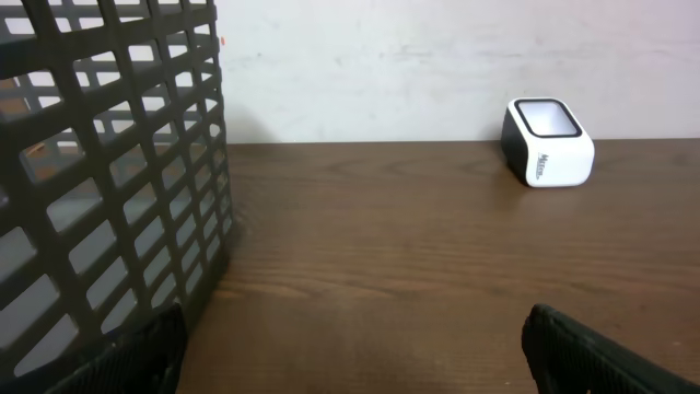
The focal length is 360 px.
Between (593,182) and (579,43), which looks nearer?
(593,182)

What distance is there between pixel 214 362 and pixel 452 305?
198mm

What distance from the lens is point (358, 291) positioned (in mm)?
326

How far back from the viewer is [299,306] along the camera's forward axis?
31.1cm

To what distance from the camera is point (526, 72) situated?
54.6cm

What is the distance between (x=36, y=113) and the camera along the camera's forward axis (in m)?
0.125

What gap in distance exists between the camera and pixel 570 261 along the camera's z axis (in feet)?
1.165

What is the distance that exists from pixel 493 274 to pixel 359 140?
0.338 metres

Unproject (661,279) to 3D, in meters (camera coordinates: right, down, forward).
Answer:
(0.292, 0.077, 0.331)

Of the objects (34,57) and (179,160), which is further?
(179,160)

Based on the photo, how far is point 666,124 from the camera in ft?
1.959

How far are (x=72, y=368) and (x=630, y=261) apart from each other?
441 mm

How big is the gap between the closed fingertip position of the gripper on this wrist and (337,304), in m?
0.226

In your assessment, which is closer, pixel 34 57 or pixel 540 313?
pixel 540 313

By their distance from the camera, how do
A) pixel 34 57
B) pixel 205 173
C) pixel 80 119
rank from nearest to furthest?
1. pixel 34 57
2. pixel 80 119
3. pixel 205 173

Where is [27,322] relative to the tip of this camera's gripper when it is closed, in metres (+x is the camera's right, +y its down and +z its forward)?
(-0.125, 0.015, 0.042)

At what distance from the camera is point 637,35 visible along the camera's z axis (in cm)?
52.0

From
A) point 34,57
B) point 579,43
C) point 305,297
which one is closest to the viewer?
point 34,57

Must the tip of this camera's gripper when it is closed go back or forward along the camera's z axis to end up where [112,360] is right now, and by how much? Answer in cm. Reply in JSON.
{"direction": "back", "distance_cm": 2.6}

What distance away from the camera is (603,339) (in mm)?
72

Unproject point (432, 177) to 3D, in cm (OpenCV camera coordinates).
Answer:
(11.4, -2.8, 50.4)

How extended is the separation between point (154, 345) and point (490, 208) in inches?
16.35

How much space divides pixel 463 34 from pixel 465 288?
0.377 meters

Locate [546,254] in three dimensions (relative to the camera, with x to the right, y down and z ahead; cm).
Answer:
(20.1, 5.9, 36.5)

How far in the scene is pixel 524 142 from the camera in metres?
0.458

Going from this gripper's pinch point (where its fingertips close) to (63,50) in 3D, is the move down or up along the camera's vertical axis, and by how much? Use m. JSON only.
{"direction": "up", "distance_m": 0.089}

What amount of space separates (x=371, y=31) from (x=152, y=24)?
0.381 meters
